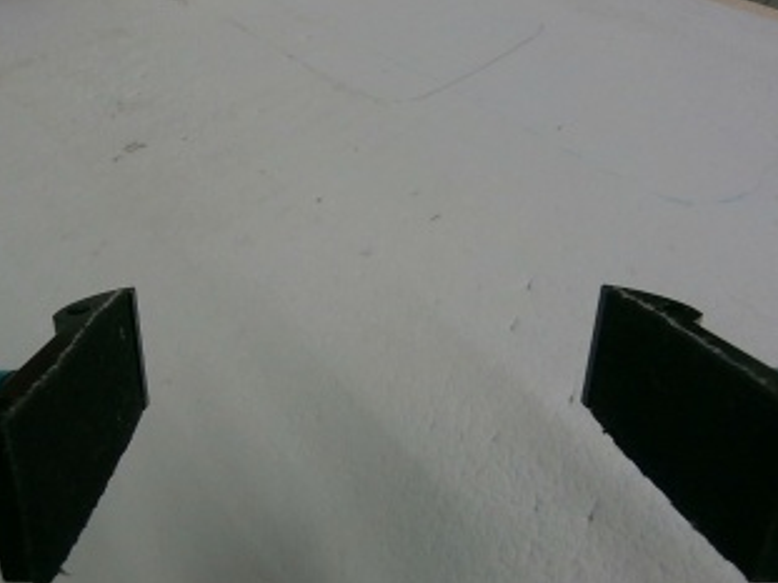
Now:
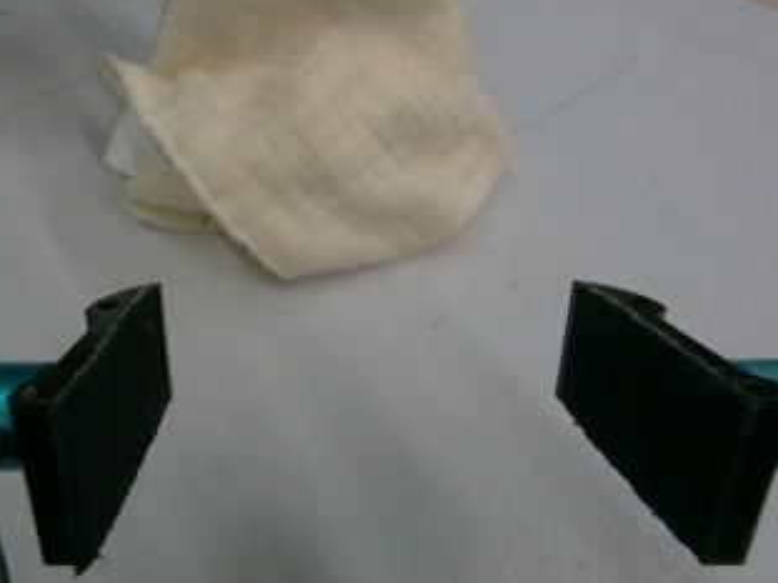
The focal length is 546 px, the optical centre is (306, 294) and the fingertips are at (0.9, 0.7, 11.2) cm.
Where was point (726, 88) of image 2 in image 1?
[635, 54]
